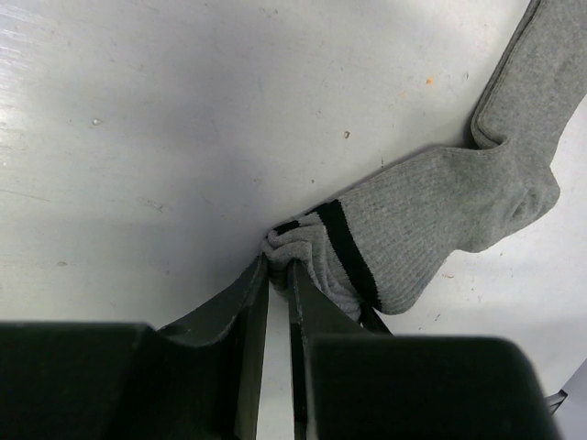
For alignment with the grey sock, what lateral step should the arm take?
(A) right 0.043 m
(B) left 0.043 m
A
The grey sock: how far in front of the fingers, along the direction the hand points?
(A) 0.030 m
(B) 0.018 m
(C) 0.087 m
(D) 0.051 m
B
